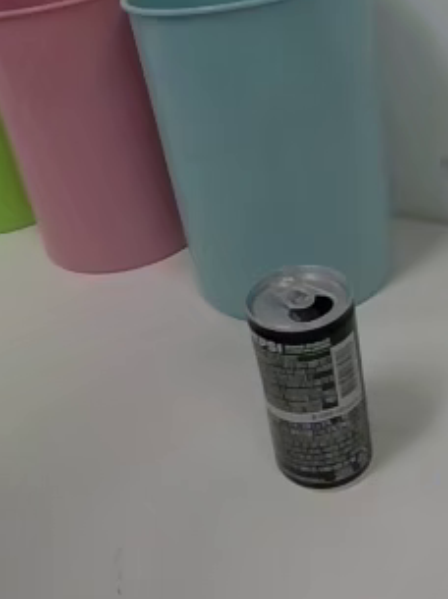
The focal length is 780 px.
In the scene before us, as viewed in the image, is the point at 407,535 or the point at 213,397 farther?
the point at 213,397

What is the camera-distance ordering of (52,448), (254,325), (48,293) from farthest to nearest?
(48,293) → (52,448) → (254,325)

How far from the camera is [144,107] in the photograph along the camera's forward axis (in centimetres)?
55.2

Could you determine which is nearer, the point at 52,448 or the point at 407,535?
the point at 407,535

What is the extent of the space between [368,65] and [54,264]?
32.6cm

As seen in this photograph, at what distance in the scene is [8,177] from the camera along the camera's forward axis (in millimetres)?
687

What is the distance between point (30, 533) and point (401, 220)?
0.358m

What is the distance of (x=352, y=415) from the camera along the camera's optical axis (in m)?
0.388

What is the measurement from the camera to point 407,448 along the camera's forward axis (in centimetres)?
42.2

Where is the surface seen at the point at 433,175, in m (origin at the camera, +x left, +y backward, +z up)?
(-0.157, -0.576, 0.094)

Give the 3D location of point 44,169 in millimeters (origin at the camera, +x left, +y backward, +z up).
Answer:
(136, -578, 99)

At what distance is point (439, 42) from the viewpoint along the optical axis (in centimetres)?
51.3

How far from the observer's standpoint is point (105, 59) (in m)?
0.522

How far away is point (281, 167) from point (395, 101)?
5.89 inches

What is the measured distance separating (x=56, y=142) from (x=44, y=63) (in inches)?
2.45

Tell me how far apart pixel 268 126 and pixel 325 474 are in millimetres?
193

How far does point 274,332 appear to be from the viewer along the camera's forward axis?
1.180ft

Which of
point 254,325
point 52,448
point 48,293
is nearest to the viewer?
point 254,325

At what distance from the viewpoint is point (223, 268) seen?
521mm

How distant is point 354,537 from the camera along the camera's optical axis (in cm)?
38.2

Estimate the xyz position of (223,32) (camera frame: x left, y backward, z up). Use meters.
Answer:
(0.000, -0.410, 0.147)

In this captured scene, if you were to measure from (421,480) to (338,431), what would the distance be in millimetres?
52

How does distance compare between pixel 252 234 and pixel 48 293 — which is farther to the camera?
pixel 48 293
